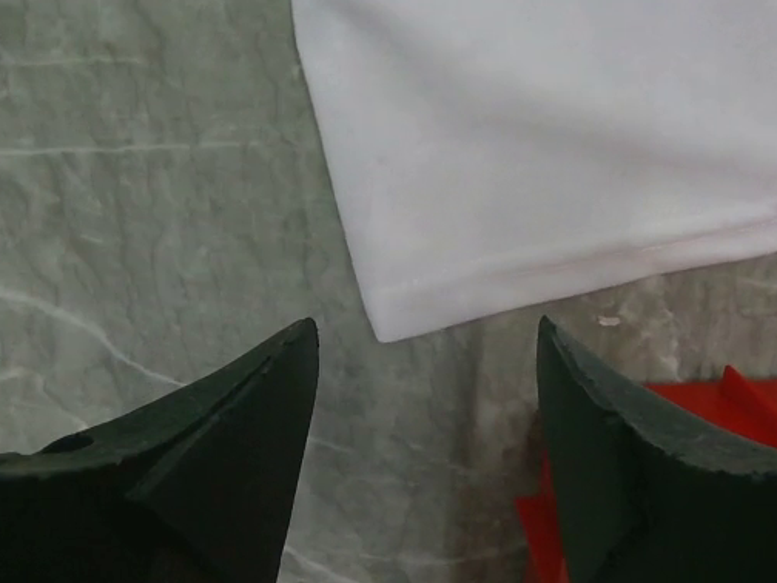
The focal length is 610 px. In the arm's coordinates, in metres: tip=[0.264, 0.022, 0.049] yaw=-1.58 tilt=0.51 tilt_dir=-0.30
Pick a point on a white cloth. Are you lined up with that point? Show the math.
White cloth: pixel (578, 91)
Where the gripper would land: (408, 267)
Error right in the picture ~ 0.051 m
Error up in the picture ~ 0.051 m
Picture right, in the arm's axes = (cos(yaw), sin(yaw)) = (cos(-1.58), sin(-1.58)) = (-0.009, -1.000)
Picture up, in the arm's axes = (-sin(yaw), cos(yaw)) = (1.000, -0.009)
Move = error right * picture right + error up * picture up = 0.051 * (-0.009, -1.000) + 0.051 * (1.000, -0.009) = (0.051, -0.051) m
Goal = tip + move = (0.264, 0.022) + (0.051, -0.051) = (0.315, -0.029) m
Distance to move = sqrt(0.051**2 + (-0.051)**2) = 0.072 m
Lined up (within 0.02 m)? 0.072 >= 0.02, so no
